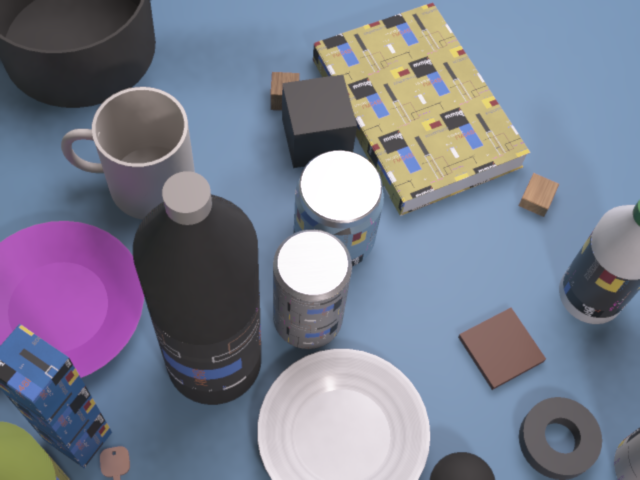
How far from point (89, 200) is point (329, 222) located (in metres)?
0.262

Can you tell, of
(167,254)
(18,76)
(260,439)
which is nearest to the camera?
(167,254)

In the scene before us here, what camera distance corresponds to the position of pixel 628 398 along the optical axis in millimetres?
863

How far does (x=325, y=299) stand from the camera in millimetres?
767

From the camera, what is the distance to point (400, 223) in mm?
935

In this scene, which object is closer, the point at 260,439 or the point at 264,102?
the point at 260,439

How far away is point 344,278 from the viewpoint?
0.772 metres

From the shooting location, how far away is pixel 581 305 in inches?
34.44

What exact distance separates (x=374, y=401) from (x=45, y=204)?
379mm

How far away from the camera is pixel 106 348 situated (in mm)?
846

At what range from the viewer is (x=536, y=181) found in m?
0.944

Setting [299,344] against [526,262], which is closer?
[299,344]

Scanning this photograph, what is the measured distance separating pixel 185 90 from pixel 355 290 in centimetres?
29.0

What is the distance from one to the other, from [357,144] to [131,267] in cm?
26.9

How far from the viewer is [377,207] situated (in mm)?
842

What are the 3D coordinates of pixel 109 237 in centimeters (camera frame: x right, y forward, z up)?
(-20.1, 89.0, 0.2)

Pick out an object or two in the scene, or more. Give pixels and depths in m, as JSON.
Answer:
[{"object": "key", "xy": [115, 462], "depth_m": 0.813}, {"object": "box", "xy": [51, 396], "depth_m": 0.660}]

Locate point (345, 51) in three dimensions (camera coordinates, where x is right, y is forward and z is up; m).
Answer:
(0.027, 0.993, 0.201)
